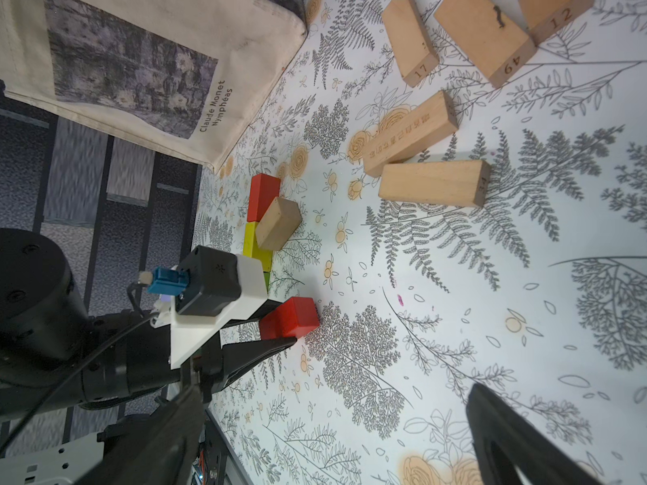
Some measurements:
Check the length of the plain wooden block at <428, 123>. [inches]
Answer:
3.0 in end to end.
Which of the short red block at <293, 319> or the plain wooden block at <428, 123> is the shorter distance from the camera?
Answer:
Pretty sure it's the plain wooden block.
I'm wondering whether the plain wood block at <438, 182> is less wide than 1.8 in. Yes or no?
Answer:
Yes
